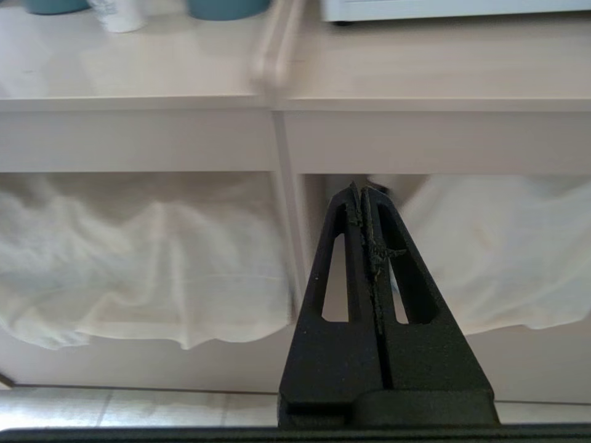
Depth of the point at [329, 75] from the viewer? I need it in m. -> 0.407
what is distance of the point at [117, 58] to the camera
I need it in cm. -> 46.7
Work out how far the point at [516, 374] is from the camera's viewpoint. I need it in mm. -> 844
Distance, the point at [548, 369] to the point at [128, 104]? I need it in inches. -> 36.0
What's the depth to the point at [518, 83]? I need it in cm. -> 37.2
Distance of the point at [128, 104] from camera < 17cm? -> No.
